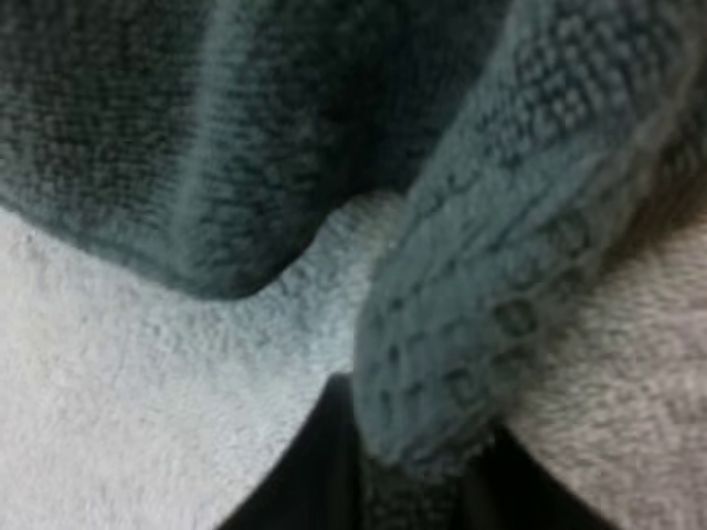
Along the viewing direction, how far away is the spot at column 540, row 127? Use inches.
3.3 inches
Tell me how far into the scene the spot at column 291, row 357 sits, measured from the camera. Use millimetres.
143 millimetres
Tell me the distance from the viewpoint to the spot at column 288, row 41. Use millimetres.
112 millimetres
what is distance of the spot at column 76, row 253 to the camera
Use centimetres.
17.2 centimetres
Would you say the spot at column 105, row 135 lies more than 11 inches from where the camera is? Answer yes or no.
no
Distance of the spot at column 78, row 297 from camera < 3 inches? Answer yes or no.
no
